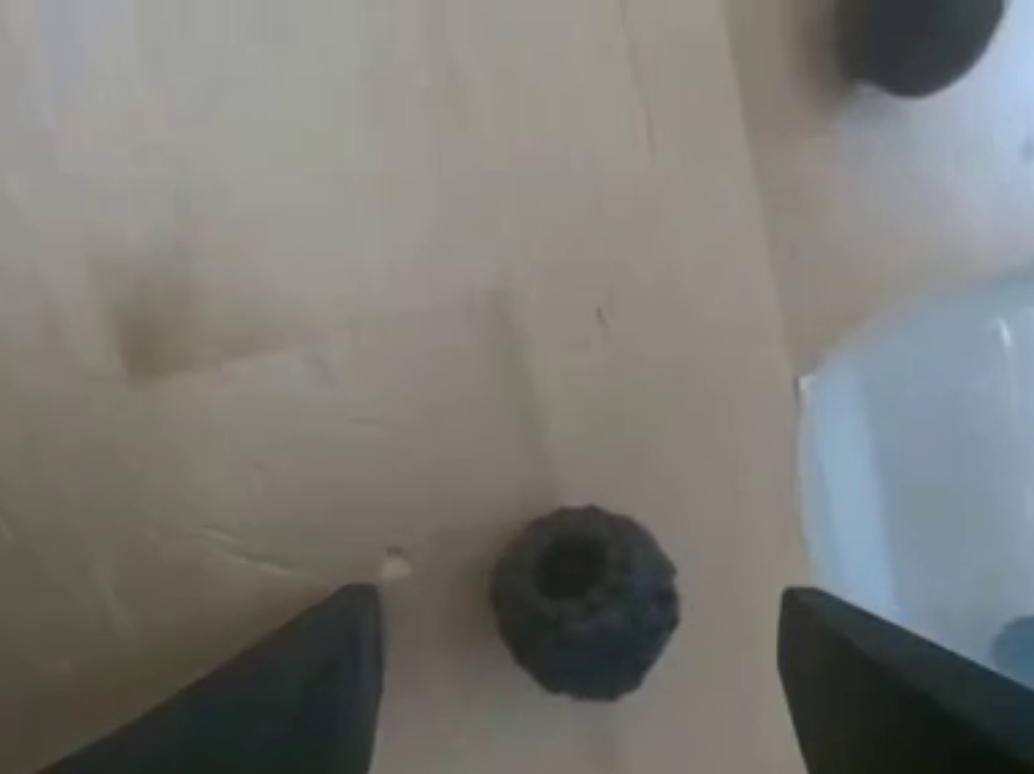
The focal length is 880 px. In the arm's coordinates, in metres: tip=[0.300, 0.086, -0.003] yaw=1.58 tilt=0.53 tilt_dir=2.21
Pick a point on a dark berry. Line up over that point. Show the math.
Dark berry: at (586, 602)
Where the gripper would land: (599, 632)
Gap right in the picture ≈ -0.001 m
Gap up in the picture ≈ 0.004 m
Picture right, in the arm's axes = (cos(yaw), sin(yaw)) = (cos(1.58), sin(1.58)) = (-0.009, 1.000)
Picture up, in the arm's axes = (-sin(yaw), cos(yaw)) = (-1.000, -0.009)
Move = gap right × picture right + gap up × picture up = -0.001 × (-0.009, 1.000) + 0.004 × (-1.000, -0.009) = (-0.004, -0.001) m
Target = tip + move = (0.300, 0.086) + (-0.004, -0.001) = (0.296, 0.085) m
Length of the move = √((-0.004)² + (-0.001)²) = 0.004 m
Already lined up (within 0.02 m)? 0.004 < 0.02, so yes
